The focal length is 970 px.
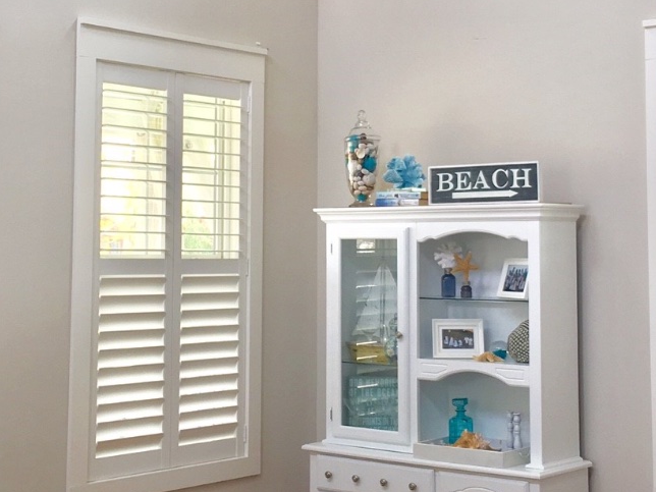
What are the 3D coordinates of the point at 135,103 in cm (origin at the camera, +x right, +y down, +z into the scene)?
(-72, -53, 363)

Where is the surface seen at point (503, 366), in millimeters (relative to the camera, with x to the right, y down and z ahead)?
(621, 425, 3431)

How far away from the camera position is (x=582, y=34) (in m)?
3.59

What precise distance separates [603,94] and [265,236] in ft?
4.84

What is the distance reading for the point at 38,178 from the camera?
133 inches

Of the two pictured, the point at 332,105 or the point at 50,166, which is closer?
the point at 50,166

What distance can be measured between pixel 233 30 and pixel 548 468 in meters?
2.11

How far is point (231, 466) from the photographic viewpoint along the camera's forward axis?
391 cm

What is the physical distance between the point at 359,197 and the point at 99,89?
3.55 ft

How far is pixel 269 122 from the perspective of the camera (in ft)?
13.5

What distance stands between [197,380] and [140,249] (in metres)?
0.57

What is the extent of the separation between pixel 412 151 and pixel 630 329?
1.17 m

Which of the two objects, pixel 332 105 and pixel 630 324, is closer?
pixel 630 324

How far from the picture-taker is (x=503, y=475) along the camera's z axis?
329 centimetres

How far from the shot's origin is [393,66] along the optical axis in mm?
4113

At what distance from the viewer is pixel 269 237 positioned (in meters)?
4.10

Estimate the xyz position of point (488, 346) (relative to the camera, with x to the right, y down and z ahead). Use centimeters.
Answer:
(60, 38, 365)

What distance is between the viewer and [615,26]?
3503 millimetres

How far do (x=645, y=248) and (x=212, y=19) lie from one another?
6.21 feet

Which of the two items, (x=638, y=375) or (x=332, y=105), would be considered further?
(x=332, y=105)

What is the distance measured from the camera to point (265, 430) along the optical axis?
13.4 ft
